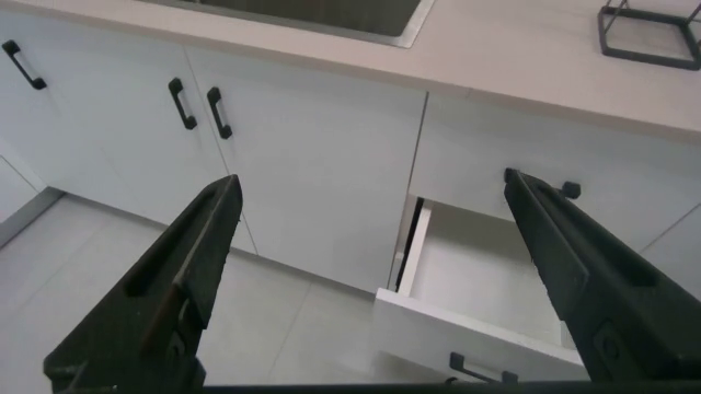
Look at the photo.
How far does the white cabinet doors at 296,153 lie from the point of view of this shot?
0.668m.

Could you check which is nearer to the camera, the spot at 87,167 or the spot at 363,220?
The spot at 363,220.

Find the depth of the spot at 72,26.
0.621m.

